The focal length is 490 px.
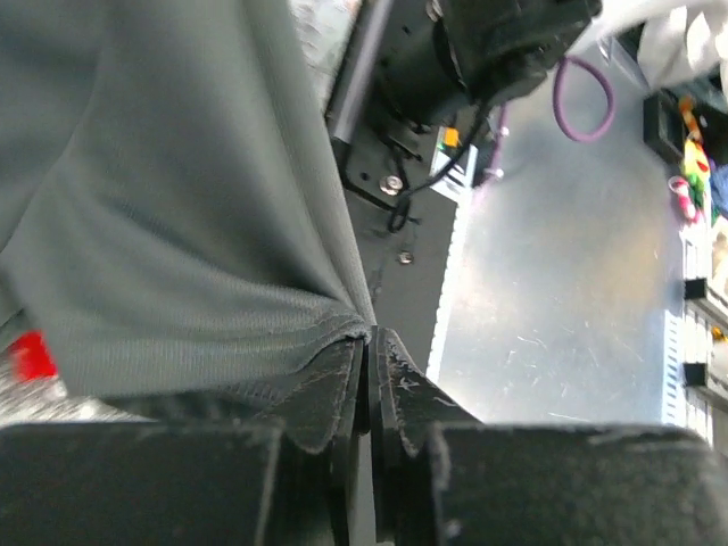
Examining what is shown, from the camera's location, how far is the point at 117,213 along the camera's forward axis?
0.747ft

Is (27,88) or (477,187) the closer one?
(27,88)

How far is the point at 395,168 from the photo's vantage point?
1.178 feet

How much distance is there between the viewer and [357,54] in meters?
0.36

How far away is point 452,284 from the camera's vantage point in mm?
381

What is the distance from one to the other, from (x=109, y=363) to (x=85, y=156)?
0.10m

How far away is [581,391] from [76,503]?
1.587ft

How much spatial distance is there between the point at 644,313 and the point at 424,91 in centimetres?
37.8

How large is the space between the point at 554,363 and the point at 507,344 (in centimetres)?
6.4

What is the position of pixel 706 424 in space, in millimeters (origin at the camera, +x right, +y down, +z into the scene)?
(416, 184, 572)

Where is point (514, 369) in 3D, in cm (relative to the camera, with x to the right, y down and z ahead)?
(12.6, 8.0, 40.4)

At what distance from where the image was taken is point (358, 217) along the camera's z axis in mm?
342

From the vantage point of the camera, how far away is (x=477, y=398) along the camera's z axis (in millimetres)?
375

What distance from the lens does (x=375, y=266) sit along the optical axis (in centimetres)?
34.4

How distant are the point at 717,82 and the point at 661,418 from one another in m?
0.46

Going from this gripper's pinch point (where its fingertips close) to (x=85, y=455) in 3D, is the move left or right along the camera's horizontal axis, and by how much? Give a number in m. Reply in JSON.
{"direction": "left", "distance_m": 0.021}

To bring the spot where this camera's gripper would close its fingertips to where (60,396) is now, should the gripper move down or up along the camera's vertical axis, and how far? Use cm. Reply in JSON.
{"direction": "down", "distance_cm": 3.8}

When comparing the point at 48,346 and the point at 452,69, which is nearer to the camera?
the point at 48,346

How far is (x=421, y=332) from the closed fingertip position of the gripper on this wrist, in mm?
210

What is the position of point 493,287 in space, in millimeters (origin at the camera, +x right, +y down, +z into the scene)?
(109, 12, 407)

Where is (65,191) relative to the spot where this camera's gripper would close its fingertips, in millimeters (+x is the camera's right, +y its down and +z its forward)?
(-137, -57, 75)

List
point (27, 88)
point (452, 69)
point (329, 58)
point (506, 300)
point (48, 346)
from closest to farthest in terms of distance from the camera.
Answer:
point (48, 346)
point (27, 88)
point (452, 69)
point (329, 58)
point (506, 300)

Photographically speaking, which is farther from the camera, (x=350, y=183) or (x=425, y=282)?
(x=425, y=282)

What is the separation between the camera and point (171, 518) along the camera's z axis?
3.4cm

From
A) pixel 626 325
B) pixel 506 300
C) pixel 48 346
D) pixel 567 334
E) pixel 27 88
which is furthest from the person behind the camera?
pixel 626 325

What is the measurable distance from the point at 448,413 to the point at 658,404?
1.808ft

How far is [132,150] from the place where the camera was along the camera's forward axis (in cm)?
22.4
